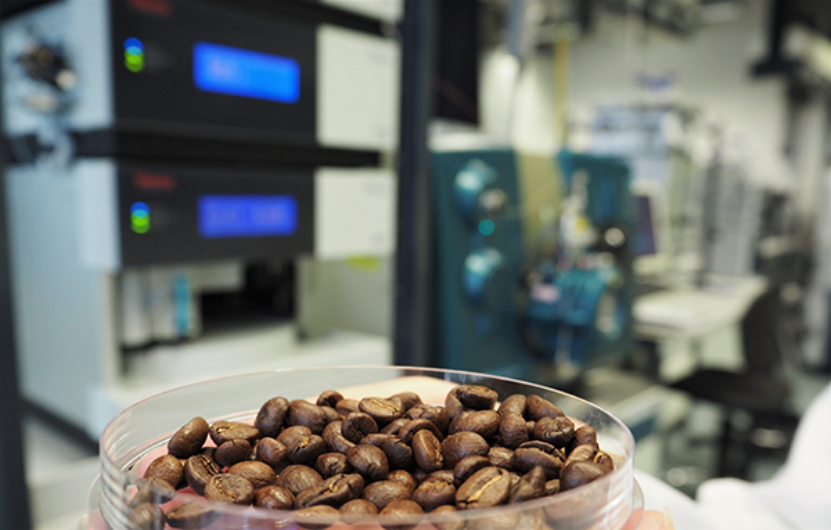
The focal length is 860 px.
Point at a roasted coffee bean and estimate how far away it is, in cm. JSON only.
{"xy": [331, 491], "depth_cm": 13.8}
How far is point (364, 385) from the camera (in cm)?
18.4
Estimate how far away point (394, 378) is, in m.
0.18
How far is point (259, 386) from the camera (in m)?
0.17
